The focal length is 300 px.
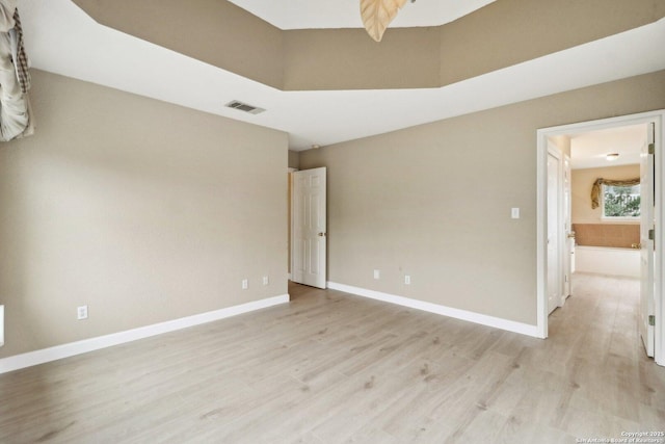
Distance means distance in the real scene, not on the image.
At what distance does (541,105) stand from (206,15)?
3267 mm

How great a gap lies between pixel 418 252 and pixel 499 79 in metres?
2.23

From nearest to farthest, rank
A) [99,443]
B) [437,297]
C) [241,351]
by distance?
[99,443] → [241,351] → [437,297]

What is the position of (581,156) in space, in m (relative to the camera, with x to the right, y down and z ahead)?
(5.04, -1.33, 6.07)

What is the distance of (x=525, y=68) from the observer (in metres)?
2.48

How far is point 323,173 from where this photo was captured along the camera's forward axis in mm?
5055

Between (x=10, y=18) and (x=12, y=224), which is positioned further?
(x=12, y=224)

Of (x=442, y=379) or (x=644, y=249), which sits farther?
(x=644, y=249)

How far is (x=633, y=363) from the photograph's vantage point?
2537 mm

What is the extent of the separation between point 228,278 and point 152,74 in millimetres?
2308

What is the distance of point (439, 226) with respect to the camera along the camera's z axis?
389cm

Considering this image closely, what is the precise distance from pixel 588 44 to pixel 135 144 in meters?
3.94

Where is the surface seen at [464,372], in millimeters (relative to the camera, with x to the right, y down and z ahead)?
(1070, 1216, 2420)

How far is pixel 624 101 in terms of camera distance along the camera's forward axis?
265 centimetres

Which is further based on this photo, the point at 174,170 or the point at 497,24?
the point at 174,170

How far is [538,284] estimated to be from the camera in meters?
3.10

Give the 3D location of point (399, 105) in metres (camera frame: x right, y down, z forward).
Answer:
(0.74, -1.29, 3.32)

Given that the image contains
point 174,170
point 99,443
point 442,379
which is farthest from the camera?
point 174,170

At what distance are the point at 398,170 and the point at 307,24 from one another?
2217mm

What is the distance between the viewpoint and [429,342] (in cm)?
300

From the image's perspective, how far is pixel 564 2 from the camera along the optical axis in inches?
86.1

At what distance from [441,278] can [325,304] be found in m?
1.61

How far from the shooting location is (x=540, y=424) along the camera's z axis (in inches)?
71.3
